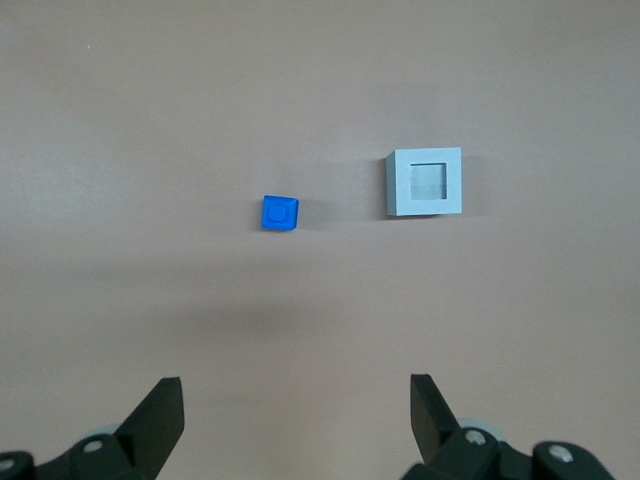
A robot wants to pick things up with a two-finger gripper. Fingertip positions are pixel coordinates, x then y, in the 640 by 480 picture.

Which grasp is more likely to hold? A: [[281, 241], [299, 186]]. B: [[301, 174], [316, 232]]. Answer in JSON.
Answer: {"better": "A", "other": "slips"}

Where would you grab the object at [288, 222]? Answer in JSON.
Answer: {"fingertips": [[257, 210], [305, 215]]}

